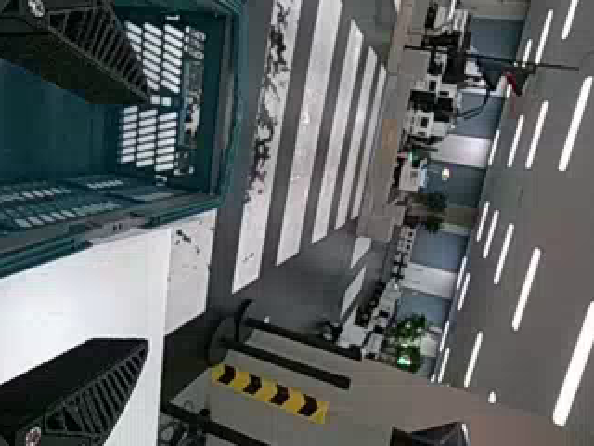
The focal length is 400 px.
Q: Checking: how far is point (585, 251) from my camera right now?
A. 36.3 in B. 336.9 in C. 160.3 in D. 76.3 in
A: C
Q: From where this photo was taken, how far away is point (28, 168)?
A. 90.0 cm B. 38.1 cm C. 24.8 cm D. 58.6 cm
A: B
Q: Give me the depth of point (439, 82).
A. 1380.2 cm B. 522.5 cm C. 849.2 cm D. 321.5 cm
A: C
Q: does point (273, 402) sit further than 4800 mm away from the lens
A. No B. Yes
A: A
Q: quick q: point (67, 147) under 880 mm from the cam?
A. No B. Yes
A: B
